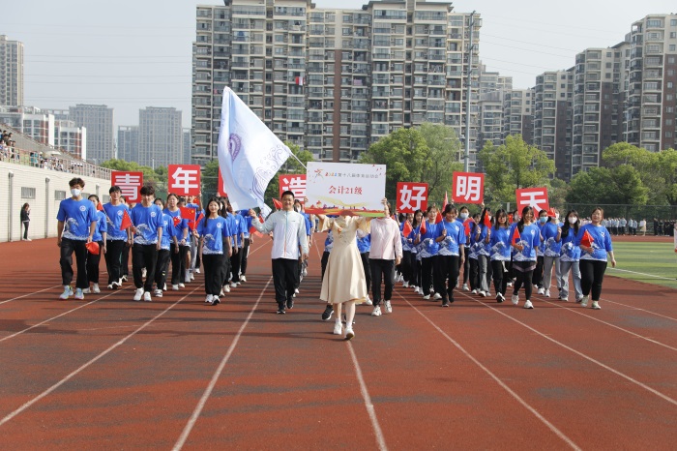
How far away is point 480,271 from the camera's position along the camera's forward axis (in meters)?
14.5

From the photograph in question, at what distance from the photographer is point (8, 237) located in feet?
101

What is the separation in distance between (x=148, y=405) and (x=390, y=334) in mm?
4270

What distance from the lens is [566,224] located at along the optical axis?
14.0 m

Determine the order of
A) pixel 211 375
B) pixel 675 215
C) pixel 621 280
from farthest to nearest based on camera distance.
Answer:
pixel 675 215 → pixel 621 280 → pixel 211 375

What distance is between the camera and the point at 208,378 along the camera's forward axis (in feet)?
21.8

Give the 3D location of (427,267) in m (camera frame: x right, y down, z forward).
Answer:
(1.71, 0.81, 13.71)

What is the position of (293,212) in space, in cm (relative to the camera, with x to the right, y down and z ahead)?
(-68, -20, 1081)

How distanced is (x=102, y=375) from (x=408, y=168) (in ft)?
195

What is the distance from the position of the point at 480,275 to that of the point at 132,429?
10.4 metres

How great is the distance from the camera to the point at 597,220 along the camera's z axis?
41.4ft

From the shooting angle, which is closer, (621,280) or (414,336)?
(414,336)

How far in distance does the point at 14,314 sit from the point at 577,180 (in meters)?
71.5

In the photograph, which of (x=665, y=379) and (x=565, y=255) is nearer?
(x=665, y=379)

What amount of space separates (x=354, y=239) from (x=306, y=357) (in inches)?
81.8

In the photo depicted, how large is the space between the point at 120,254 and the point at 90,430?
8.72 meters

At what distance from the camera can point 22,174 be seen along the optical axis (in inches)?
1258

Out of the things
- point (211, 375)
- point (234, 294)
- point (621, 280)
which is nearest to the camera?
point (211, 375)

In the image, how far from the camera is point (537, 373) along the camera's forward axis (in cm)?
724

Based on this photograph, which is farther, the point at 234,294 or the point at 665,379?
the point at 234,294

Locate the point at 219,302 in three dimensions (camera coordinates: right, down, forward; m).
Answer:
(-1.98, 1.28, 11.90)

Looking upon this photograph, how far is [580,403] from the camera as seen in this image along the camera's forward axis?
20.1 feet

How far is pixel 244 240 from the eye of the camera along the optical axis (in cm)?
1511
